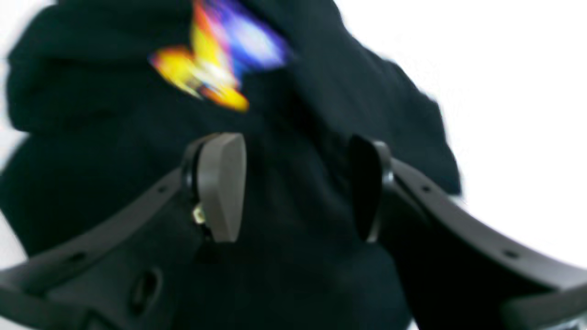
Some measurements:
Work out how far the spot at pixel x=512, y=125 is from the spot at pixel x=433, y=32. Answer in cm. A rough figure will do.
14
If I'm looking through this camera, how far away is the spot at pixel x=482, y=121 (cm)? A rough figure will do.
27
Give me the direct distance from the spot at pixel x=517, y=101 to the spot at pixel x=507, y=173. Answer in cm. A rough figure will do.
8
